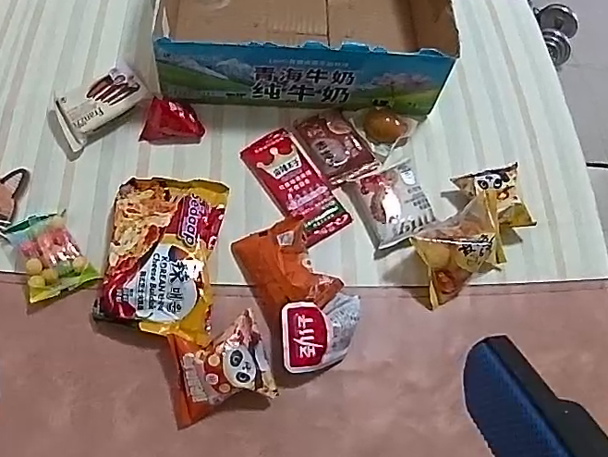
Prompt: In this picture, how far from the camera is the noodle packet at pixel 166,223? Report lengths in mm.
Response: The noodle packet at pixel 166,223 sits about 572 mm away.

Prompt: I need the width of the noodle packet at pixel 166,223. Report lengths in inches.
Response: The noodle packet at pixel 166,223: about 3.9 in.

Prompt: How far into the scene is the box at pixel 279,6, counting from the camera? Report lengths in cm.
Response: Maybe 74.3 cm.

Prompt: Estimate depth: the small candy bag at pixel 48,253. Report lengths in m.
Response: Maybe 0.568 m.

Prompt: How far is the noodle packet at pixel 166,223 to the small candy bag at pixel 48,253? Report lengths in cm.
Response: Roughly 12.9 cm.

